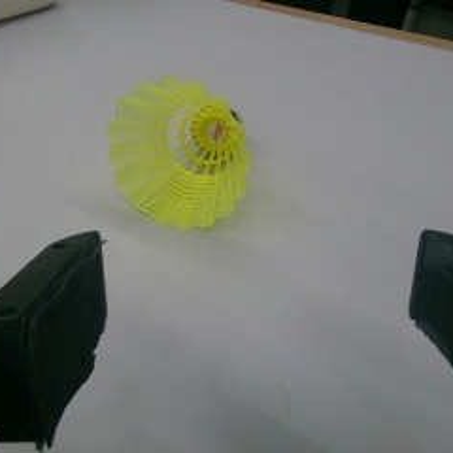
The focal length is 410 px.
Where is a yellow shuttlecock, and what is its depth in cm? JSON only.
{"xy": [180, 155], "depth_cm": 21.4}
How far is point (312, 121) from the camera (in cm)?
26.6
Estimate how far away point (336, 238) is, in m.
0.189
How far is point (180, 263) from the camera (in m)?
0.174
